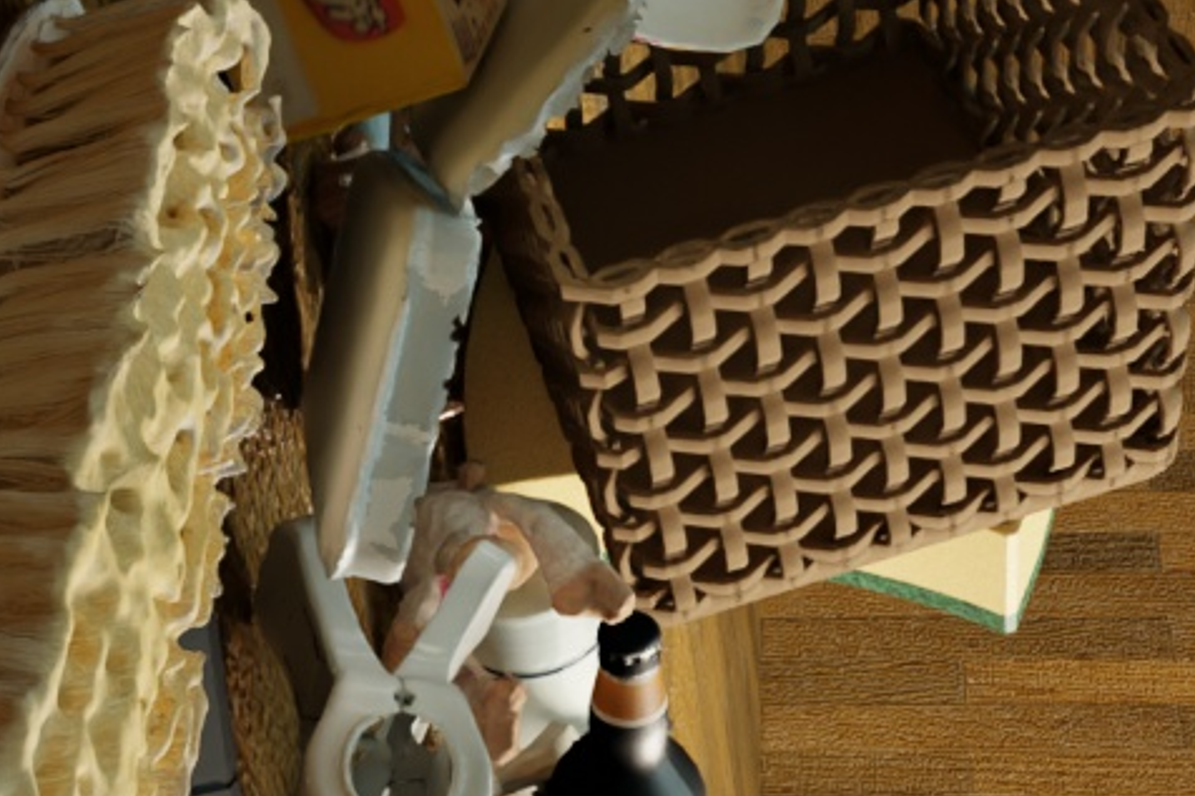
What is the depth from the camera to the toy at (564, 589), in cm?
83.5
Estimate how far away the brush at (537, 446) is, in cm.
99.9
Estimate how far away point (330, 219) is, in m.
0.73
